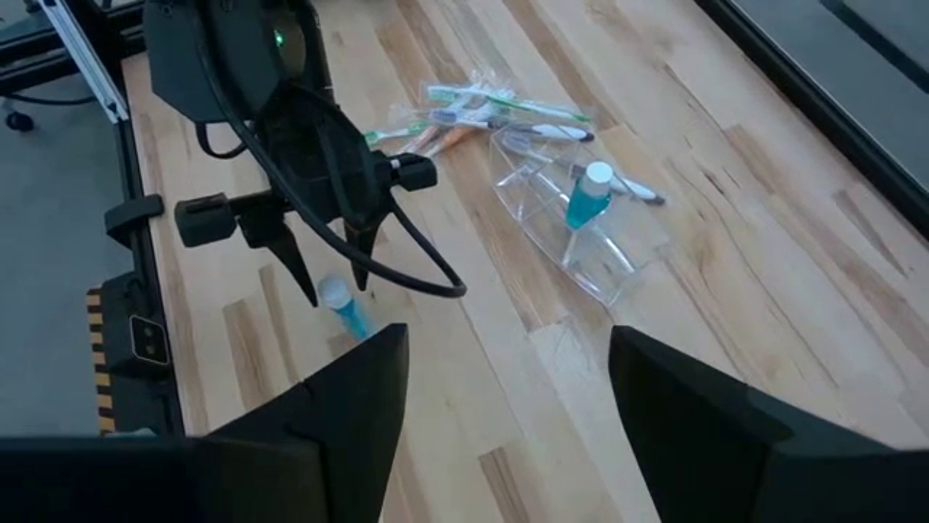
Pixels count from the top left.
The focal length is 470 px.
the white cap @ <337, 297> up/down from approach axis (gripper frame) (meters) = down 0.100
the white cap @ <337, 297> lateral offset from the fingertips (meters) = left 0.111
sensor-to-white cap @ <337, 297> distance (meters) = 0.372
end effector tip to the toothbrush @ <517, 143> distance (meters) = 0.449
